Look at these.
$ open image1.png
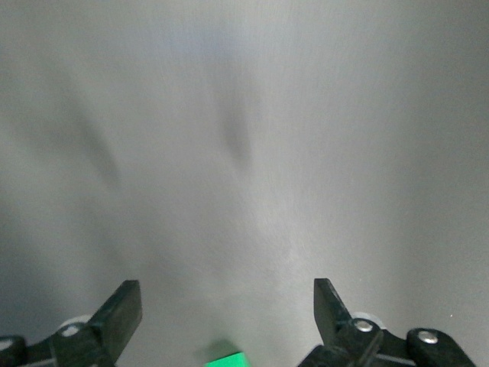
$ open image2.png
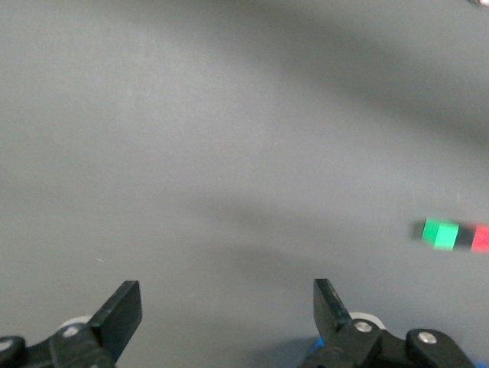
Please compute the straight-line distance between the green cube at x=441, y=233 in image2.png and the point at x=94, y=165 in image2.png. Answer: Just about 22.4 in.
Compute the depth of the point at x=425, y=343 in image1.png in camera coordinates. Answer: Roughly 3.7 in from the viewpoint.
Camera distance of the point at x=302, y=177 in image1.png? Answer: Estimated at 8.2 in.
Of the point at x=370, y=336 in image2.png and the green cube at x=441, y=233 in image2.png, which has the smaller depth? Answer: I'd say the point at x=370, y=336 in image2.png.
